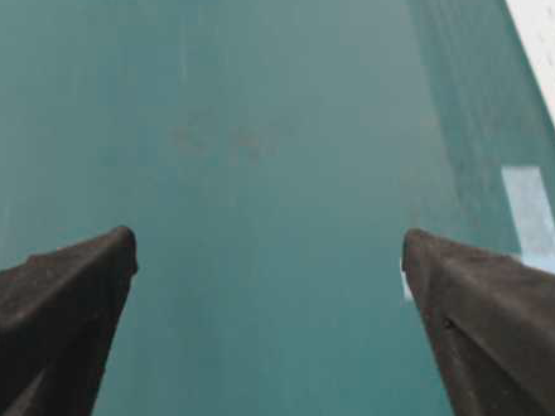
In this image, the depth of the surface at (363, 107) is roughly 15.7 inches.
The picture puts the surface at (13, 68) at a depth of 15.6 inches.
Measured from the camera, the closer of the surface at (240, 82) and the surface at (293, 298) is the surface at (293, 298).
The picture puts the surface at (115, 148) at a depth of 14.7 inches.
